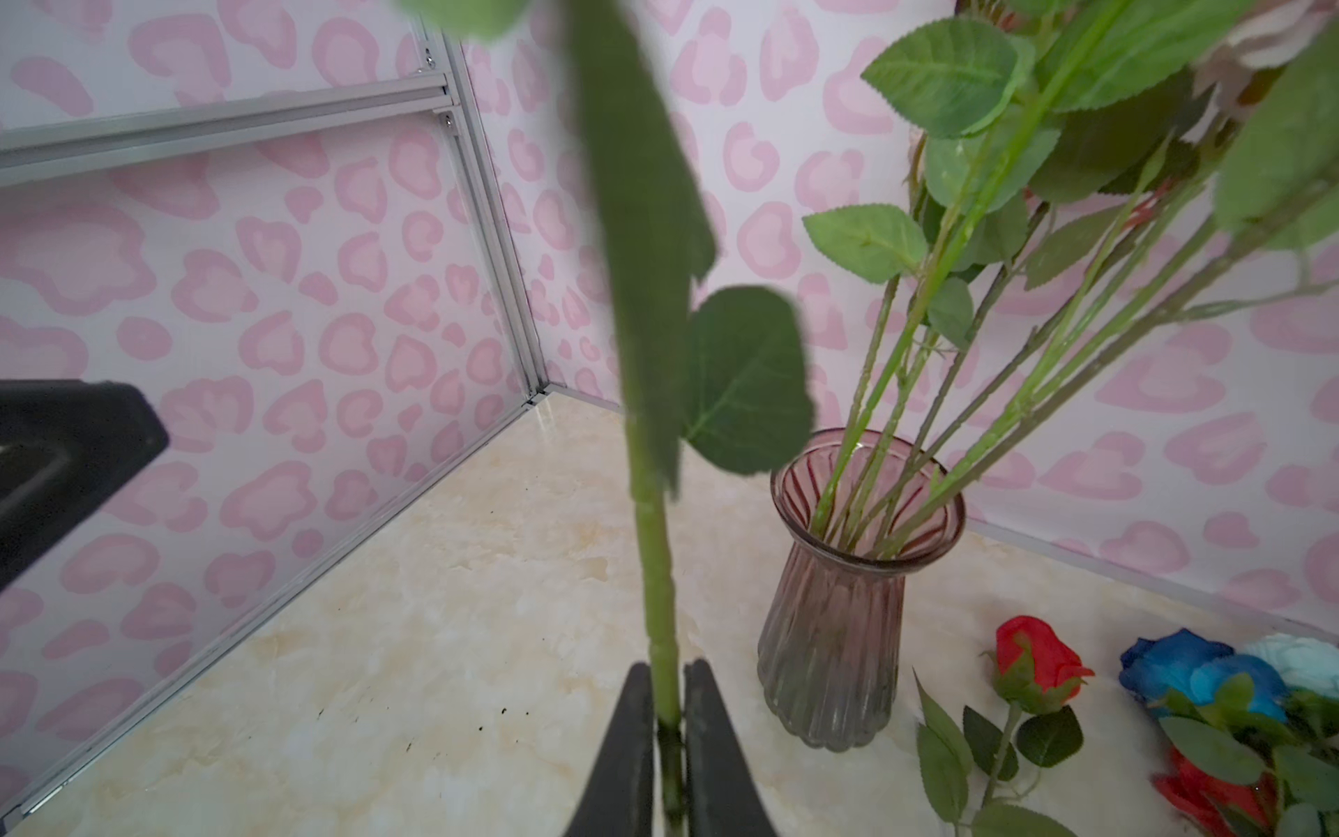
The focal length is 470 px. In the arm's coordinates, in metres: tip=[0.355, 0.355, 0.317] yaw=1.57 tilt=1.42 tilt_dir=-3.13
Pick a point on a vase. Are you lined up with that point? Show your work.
Vase: pixel (830, 637)
Where the gripper would land if it went straight down: (659, 687)
Offset right in the picture ~ 0.085 m
Offset up in the picture ~ 0.112 m
Picture right, in the arm's axes = (cos(yaw), sin(yaw)) = (cos(1.57), sin(1.57)) = (0.001, 1.000)
Picture up, in the arm's axes = (-sin(yaw), cos(yaw)) = (-1.000, 0.001)
Move = offset right * picture right + offset up * picture up = 0.085 * (0.001, 1.000) + 0.112 * (-1.000, 0.001) = (-0.112, 0.085) m
Target = tip + move = (0.355, 0.355) + (-0.112, 0.085) = (0.243, 0.440) m
Length of the move = sqrt((-0.112)**2 + 0.085**2) = 0.141 m
Lined up (within 0.02 m)? 0.141 >= 0.02, so no
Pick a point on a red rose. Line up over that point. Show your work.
Red rose: pixel (1043, 672)
Where the gripper would land if it went straight down: (659, 687)
Offset right in the picture ~ 0.247 m
Offset up in the picture ~ 0.123 m
Picture right, in the arm's axes = (cos(yaw), sin(yaw)) = (cos(1.57), sin(1.57)) = (0.001, 1.000)
Picture up, in the arm's axes = (-sin(yaw), cos(yaw)) = (-1.000, 0.001)
Move = offset right * picture right + offset up * picture up = 0.247 * (0.001, 1.000) + 0.123 * (-1.000, 0.001) = (-0.123, 0.247) m
Target = tip + move = (0.355, 0.355) + (-0.123, 0.247) = (0.232, 0.602) m
Length of the move = sqrt((-0.123)**2 + 0.247**2) = 0.276 m
Lined up to begin with (within 0.02 m)? 0.276 >= 0.02, so no
